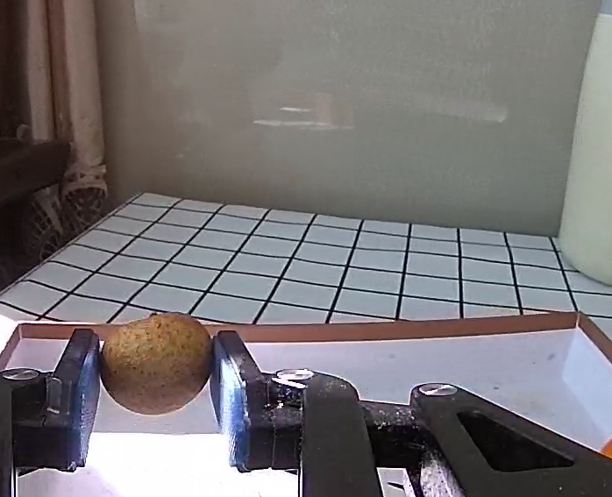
does the surface at 579,127 exceed 1 meter in distance from the camera
Write 1 for yes and 0 for no.
Answer: 0
Is it the surface at 56,415 or the surface at 572,336 that's closer to the camera?
Answer: The surface at 56,415.
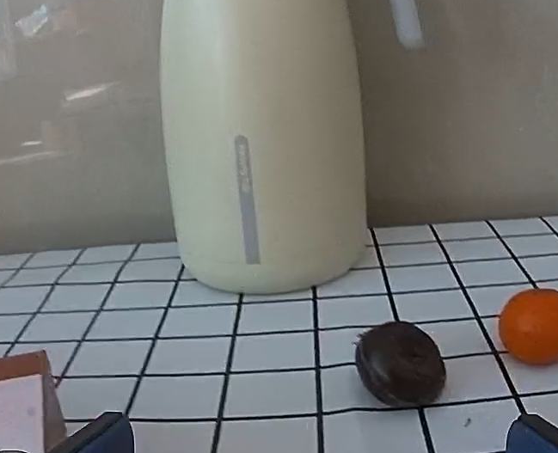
does the surface at 297,11 exceed 0.8 meters in distance from the camera
Write 1 for yes and 0 for no.
Answer: 0
Is it the surface at 33,125 or the surface at 309,443 that's closer to the camera?
Answer: The surface at 309,443.
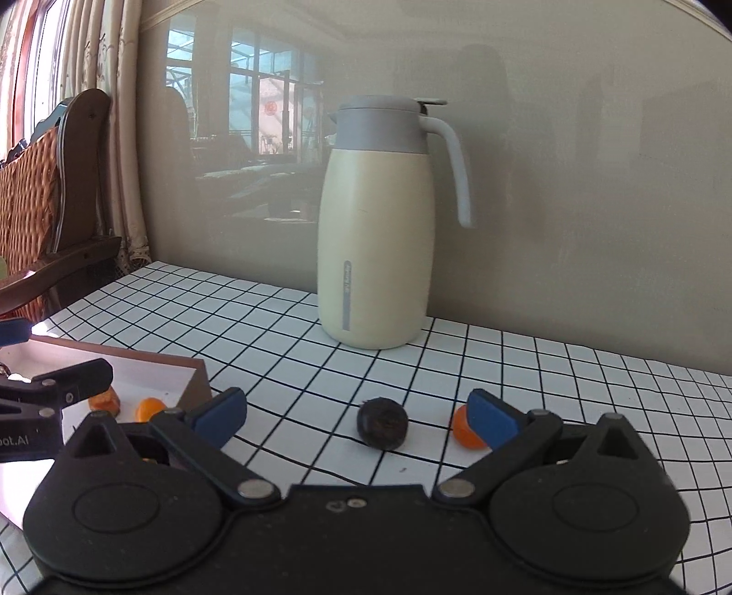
does the surface at 278,374 exceed 0.7 meters in distance from the camera
Write 1 for yes and 0 for no.
Answer: 0
Is it the surface at 357,117 or the surface at 191,253 that's closer to the camera?
Answer: The surface at 357,117.
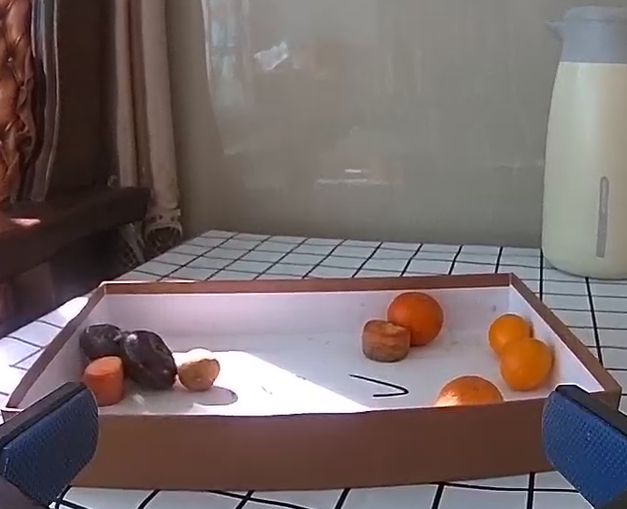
does the surface at 93,155 exceed 2 meters in distance from the camera
Write 1 for yes and 0 for no.
Answer: 0
Is it the surface at 414,103 or the surface at 201,297 that's closer to the camera?
Answer: The surface at 201,297.
